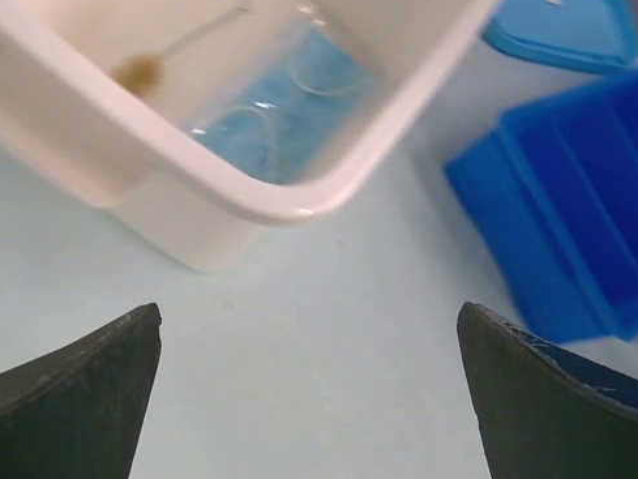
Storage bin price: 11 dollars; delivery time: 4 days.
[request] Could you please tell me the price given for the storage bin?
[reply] The storage bin's given price is 11 dollars.
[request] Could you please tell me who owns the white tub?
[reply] I'm sorry, but the photo can't show who owns the white tub.
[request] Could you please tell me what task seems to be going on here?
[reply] Possibly sorting items between containers
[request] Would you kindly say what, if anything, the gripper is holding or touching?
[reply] The gripper does not appear to be holding or touching anything.
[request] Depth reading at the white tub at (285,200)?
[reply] 19.9 cm
